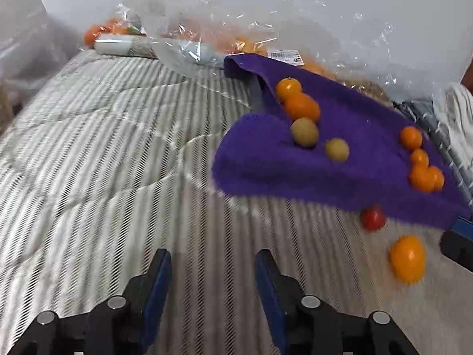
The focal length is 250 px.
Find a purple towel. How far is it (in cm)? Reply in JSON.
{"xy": [258, 160], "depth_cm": 15.5}
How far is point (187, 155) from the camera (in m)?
0.189
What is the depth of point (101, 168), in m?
0.162
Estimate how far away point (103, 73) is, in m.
0.252
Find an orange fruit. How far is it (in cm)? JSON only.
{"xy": [406, 251], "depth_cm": 14.0}
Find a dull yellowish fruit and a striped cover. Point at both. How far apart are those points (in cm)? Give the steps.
Dull yellowish fruit: pixel (304, 131), depth ≈ 20.5 cm
Striped cover: pixel (98, 178), depth ≈ 15.6 cm
Gap in the image plane ≈ 16.7 cm
Depth gap = 20.5 - 15.6 = 4.9 cm
Total distance = sqrt(gap in the image plane^2 + depth gap^2) = sqrt(16.7^2 + 4.9^2) = 17.4 cm
